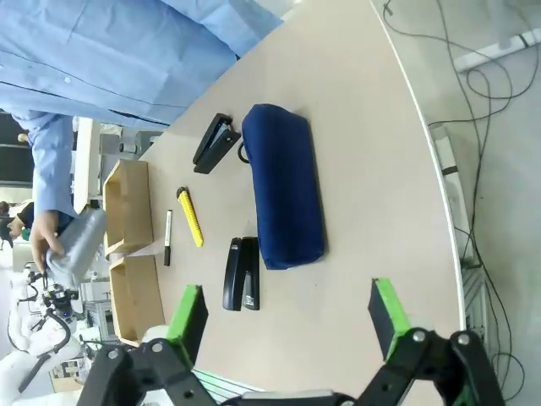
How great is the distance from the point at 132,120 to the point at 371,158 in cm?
59.4

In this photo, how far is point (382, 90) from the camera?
0.329 metres

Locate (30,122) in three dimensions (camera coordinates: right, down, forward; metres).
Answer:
(-0.579, -0.207, 0.544)

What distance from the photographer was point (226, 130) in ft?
1.671

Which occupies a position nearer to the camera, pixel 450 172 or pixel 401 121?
pixel 401 121

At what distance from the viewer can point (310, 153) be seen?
39.5 centimetres

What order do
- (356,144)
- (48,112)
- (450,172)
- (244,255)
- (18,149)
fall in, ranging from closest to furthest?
1. (356,144)
2. (244,255)
3. (48,112)
4. (450,172)
5. (18,149)

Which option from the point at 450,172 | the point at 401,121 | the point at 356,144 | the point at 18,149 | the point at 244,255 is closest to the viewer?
the point at 401,121

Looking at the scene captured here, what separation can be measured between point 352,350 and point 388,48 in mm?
380

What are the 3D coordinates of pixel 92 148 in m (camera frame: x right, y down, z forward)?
(-1.209, -0.407, 1.783)

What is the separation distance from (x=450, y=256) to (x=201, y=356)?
548 millimetres

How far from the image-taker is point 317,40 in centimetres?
39.9

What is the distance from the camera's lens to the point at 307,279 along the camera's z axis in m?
0.405

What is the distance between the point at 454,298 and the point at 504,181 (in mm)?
733

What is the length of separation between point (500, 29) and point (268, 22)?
2.633 feet

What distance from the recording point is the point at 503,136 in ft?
2.415

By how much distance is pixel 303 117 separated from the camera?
405 mm

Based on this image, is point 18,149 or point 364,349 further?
point 18,149

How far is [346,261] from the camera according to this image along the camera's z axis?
14.27 inches

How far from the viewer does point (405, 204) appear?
31.0 cm

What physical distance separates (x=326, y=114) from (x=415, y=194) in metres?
0.161

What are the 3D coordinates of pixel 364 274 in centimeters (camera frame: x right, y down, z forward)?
(11.1, 7.8, 34.3)

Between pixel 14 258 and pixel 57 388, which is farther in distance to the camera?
pixel 14 258
